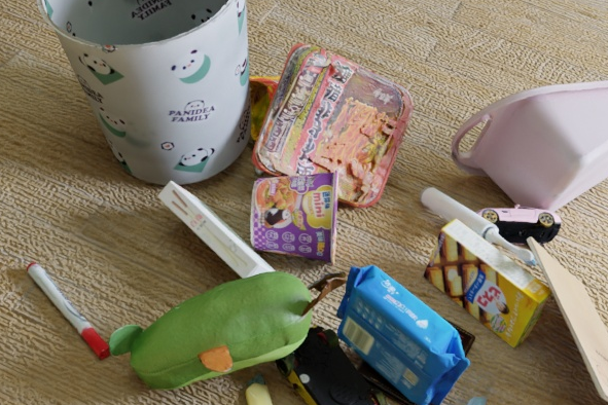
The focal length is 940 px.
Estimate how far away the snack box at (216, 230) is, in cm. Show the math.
Opposite edges: (165, 185), (259, 274)
Physical size across the view ≈ 14.7 cm
Apparent size = √((259 - 165)² + (274 - 185)²) = 129 px
Distance = focal length × physical size / apparent size = 940 × 14.7 / 129 = 107.1 cm
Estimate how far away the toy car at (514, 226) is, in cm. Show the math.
Opposite edges: (478, 213), (561, 223)
Physical size across the view ≈ 10.4 cm
Apparent size = √((561 - 478)² + (223 - 213)²) = 84 px
Distance = focal length × physical size / apparent size = 940 × 10.4 / 84 = 116.4 cm
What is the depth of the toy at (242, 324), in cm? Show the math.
Opposite edges: (109, 348), (345, 280)
Physical size across the view ≈ 24.8 cm
Apparent size = √((345 - 109)² + (348 - 280)²) = 246 px
Distance = focal length × physical size / apparent size = 940 × 24.8 / 246 = 94.8 cm
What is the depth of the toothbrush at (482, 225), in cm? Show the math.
Opposite edges: (421, 192), (535, 261)
Physical size across the view ≈ 15.8 cm
Apparent size = √((535 - 421)² + (261 - 192)²) = 133 px
Distance = focal length × physical size / apparent size = 940 × 15.8 / 133 = 111.7 cm
